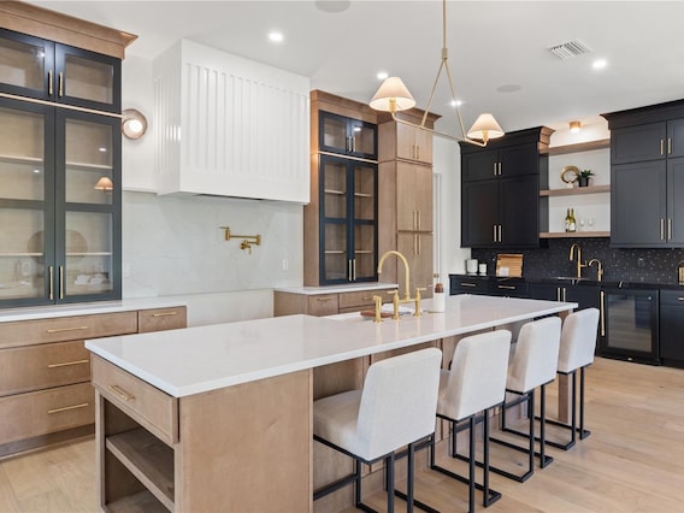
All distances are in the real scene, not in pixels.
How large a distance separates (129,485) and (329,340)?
1.13 metres

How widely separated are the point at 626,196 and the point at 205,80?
15.1 ft

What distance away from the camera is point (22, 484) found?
2.65 metres

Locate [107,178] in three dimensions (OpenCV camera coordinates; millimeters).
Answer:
(-1726, -573, 3628)

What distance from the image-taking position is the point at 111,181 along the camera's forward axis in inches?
143

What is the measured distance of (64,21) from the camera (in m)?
3.34

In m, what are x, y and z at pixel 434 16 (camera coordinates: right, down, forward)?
(0.62, -1.60, 3.21)

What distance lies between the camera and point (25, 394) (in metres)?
3.01

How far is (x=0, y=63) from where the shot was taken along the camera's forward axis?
3.21 metres

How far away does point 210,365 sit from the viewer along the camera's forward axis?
66.9 inches

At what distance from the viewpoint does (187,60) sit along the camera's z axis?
3693mm

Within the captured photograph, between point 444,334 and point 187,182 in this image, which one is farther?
point 187,182

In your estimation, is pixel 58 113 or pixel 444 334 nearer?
pixel 444 334

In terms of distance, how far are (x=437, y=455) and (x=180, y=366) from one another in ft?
5.94

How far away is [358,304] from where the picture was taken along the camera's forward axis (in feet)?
16.1

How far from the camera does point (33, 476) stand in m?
2.74

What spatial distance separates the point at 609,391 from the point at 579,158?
3.23m

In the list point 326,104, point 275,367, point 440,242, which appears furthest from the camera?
point 440,242

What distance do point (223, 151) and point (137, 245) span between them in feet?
3.36

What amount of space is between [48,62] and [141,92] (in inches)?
28.5

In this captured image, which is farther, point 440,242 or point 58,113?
point 440,242

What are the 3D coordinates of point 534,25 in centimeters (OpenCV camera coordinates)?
(134, -160, 333)

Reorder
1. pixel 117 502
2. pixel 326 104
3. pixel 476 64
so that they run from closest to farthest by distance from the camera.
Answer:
1. pixel 117 502
2. pixel 476 64
3. pixel 326 104
